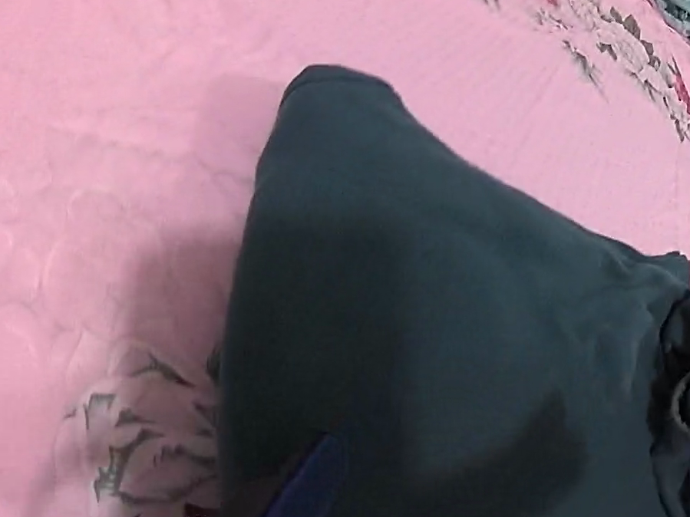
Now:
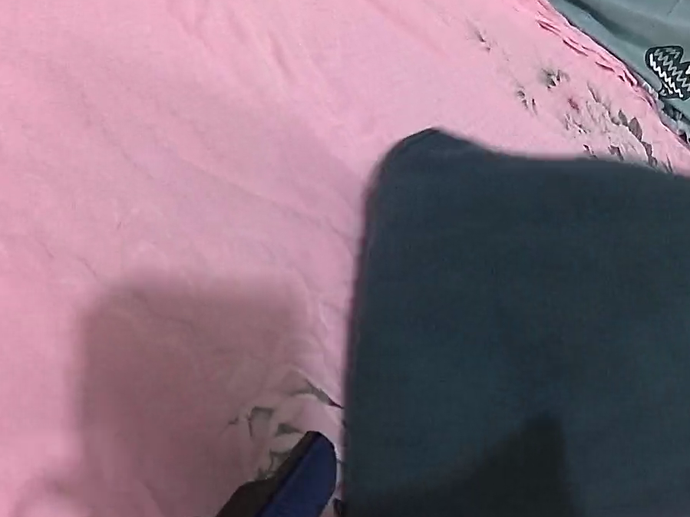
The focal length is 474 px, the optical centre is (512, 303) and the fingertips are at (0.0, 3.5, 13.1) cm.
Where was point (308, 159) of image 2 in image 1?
[180, 89]
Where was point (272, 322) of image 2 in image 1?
[114, 288]
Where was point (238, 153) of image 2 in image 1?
[97, 100]
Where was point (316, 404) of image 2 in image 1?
[162, 384]
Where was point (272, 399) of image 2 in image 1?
[112, 382]
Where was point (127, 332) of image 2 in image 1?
out of view
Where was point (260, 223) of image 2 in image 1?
[113, 173]
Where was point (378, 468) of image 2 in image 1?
[248, 470]
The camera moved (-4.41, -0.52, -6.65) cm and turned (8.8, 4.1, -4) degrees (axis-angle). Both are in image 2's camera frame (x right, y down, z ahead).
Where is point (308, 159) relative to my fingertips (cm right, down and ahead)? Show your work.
Match in image 1: (180, 89)
Lens distortion: too large to triangulate
Estimated depth: about 22.2 cm
Right of the camera: about -10.6 cm
Down from the camera: about -7.5 cm
Offset = (right, down, depth) - fingertips = (-10.6, -7.5, 22.2) - (0.0, 3.5, 13.1) = (-10.6, -11.0, 9.1) cm
If I closed now, would that point be between the fingertips? no
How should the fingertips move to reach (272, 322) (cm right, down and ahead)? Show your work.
Match in image 1: (114, 288)
Lens distortion: too large to triangulate
Estimated depth: about 17.3 cm
Right of the camera: about -9.7 cm
Down from the camera: about 0.8 cm
Offset = (right, down, depth) - fingertips = (-9.7, 0.8, 17.3) - (0.0, 3.5, 13.1) = (-9.7, -2.7, 4.2) cm
If I closed now, would that point be between the fingertips? no
